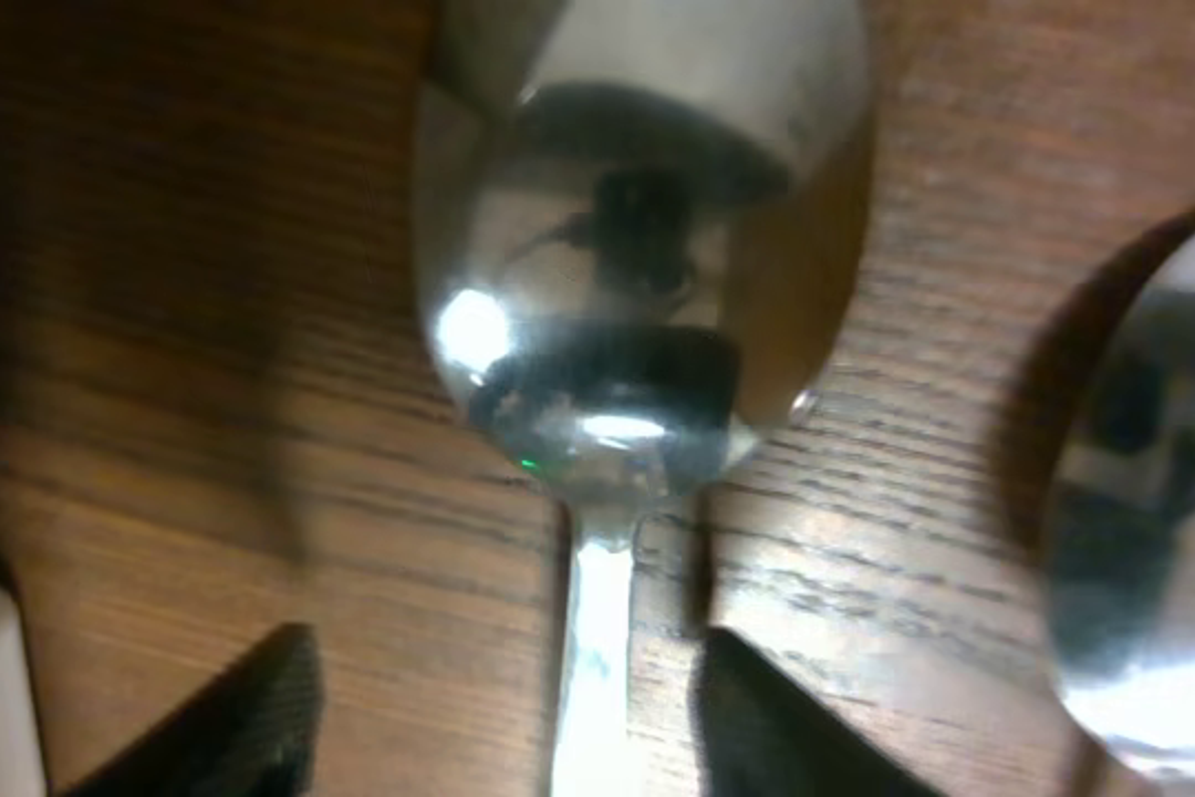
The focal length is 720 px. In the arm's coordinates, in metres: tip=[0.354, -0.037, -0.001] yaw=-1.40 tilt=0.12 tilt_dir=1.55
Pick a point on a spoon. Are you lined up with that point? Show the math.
Spoon: pixel (645, 145)
Spot straight below the gripper: (504, 613)
Error right in the picture ≈ 0.014 m
Error up in the picture ≈ 0.065 m
Picture right, in the arm's axes = (cos(yaw), sin(yaw)) = (cos(-1.40), sin(-1.40)) = (0.170, -0.985)
Picture up, in the arm's axes = (-sin(yaw), cos(yaw)) = (0.985, 0.170)
Move = error right × picture right + error up × picture up = 0.014 × (0.170, -0.985) + 0.065 × (0.985, 0.170) = (0.066, -0.003) m
Goal = tip + move = (0.354, -0.037) + (0.066, -0.003) = (0.420, -0.040) m
Length of the move = √(0.066² + (-0.003)²) = 0.066 m
Lined up (within 0.02 m)? 0.066 ≥ 0.02, so no
